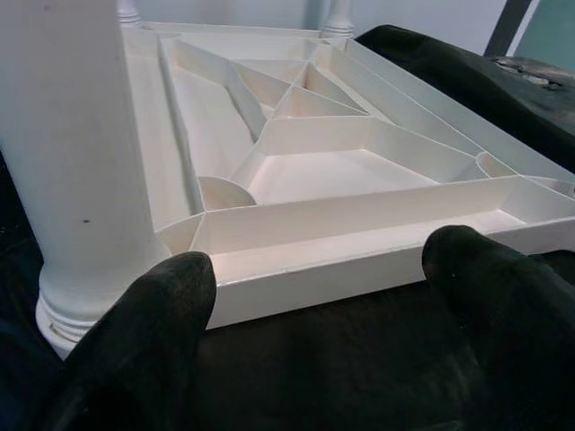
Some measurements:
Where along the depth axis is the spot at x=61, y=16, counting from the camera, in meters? 0.081m
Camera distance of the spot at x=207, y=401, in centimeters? 15.3cm
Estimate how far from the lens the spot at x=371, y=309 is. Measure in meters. 0.198m
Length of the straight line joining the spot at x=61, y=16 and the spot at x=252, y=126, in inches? 9.6in
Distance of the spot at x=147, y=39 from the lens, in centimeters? 43.2cm
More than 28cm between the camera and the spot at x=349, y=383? no
